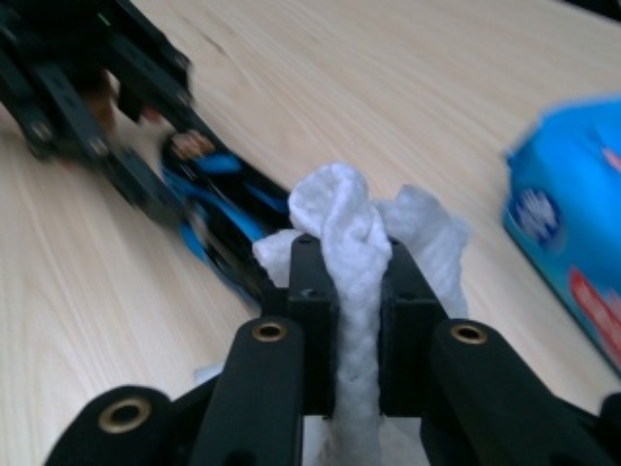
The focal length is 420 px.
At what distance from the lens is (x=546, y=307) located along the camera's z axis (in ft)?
0.681

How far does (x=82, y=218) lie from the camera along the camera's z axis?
0.246m

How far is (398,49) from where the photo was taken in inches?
14.77

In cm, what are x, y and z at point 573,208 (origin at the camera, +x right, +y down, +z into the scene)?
(11.5, -1.1, 18.7)

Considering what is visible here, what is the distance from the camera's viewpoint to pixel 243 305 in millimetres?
209

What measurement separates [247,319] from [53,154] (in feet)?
0.377

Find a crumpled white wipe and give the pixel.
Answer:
[358,241]

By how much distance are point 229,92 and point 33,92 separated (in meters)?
0.169

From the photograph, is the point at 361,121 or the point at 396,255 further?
the point at 361,121

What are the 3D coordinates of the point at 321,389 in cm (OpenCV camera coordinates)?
(0.2, 2.8, 7.5)

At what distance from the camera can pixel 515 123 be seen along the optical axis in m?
0.304

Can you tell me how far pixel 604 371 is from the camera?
0.612 ft

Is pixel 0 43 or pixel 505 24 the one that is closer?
pixel 0 43

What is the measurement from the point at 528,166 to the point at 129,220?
21.8cm

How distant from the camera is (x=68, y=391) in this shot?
18.1 centimetres

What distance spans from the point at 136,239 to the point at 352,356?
19.1 cm

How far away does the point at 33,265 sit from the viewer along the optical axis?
0.225m

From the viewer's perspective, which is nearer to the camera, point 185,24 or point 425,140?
point 425,140
